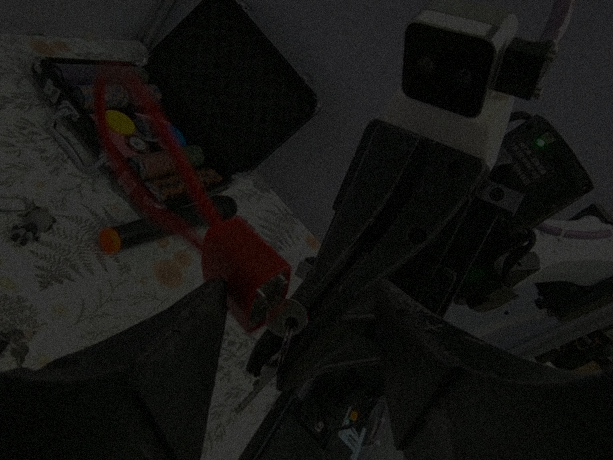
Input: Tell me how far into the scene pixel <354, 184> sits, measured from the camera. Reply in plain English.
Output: The camera is separated from pixel <354, 184> by 18.5 cm.
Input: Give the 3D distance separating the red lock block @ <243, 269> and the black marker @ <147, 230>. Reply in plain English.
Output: The straight-line distance between the red lock block @ <243, 269> and the black marker @ <147, 230> is 47.6 cm.
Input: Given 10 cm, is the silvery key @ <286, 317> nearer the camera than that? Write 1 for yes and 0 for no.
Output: 0
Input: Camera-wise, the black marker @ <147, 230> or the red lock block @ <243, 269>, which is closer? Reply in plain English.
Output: Of the black marker @ <147, 230> and the red lock block @ <243, 269>, the lower depth value goes to the red lock block.
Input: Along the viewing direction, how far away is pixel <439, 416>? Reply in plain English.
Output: Pixel <439, 416> sits 7.7 cm from the camera.
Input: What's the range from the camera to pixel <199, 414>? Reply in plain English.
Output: Along the camera's viewing axis, pixel <199, 414> is 11.2 cm out.
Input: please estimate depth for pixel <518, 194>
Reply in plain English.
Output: From the viewpoint of this photo, pixel <518, 194> is 18.3 cm away.
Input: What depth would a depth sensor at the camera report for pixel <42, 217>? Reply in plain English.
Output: Relative to the camera, pixel <42, 217> sits at a depth of 49.0 cm.
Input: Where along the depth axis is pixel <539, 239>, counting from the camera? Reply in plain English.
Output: Seen from the camera, pixel <539, 239> lies at a depth of 35.1 cm.
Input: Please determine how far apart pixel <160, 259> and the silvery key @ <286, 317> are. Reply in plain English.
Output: The actual distance between pixel <160, 259> and the silvery key @ <286, 317> is close to 48.8 cm.
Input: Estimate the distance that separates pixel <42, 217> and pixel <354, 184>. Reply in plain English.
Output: Measured in 3D, the distance from pixel <42, 217> to pixel <354, 184> is 45.6 cm.
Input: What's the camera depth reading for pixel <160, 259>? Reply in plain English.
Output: The distance between the lens and pixel <160, 259> is 58.9 cm.
